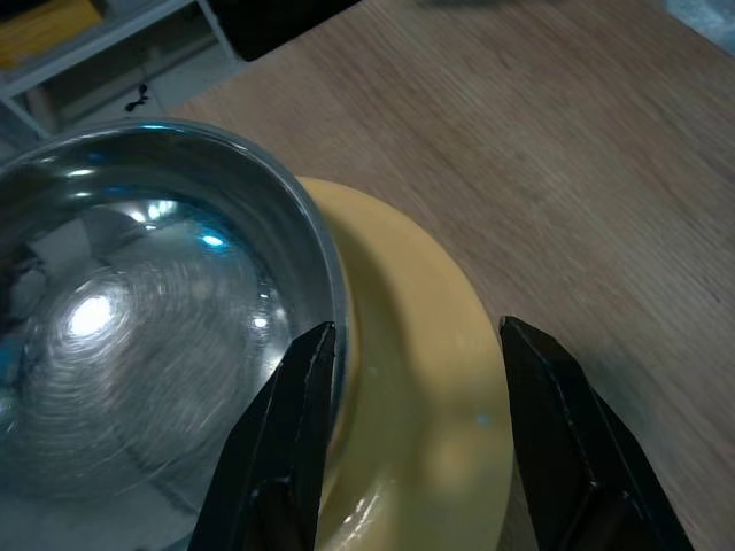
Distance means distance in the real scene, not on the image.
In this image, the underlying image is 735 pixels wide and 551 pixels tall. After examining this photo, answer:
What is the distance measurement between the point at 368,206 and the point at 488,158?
60mm

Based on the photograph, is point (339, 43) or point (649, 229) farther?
point (339, 43)

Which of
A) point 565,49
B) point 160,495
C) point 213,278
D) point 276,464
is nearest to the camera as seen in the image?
point 276,464

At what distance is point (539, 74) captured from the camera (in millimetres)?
223

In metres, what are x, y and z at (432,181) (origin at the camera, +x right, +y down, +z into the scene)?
(0.027, -0.041, 0.209)

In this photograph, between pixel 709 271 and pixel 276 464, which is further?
pixel 709 271

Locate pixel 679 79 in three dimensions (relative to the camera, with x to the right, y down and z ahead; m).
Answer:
(0.136, -0.086, 0.208)

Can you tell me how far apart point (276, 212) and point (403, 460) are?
89 mm

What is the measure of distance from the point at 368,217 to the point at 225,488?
0.139 metres

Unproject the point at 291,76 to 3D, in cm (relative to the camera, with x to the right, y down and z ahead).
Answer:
(-4.3, -10.4, 24.5)

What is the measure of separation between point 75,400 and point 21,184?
0.073m

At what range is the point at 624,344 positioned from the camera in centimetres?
16.9

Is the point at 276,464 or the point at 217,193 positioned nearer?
the point at 276,464

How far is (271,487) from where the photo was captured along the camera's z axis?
6.7cm

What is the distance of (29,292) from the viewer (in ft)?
0.528

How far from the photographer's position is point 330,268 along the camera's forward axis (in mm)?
122

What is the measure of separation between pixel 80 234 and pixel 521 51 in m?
0.210

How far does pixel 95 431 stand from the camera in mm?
148

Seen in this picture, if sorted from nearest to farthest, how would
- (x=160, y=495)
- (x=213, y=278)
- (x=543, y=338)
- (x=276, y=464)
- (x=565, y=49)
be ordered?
(x=276, y=464), (x=543, y=338), (x=160, y=495), (x=213, y=278), (x=565, y=49)

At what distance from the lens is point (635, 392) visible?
0.162m

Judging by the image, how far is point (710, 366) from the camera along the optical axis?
0.528 ft

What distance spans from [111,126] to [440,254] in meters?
0.123

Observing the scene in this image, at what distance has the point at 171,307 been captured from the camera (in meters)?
0.169
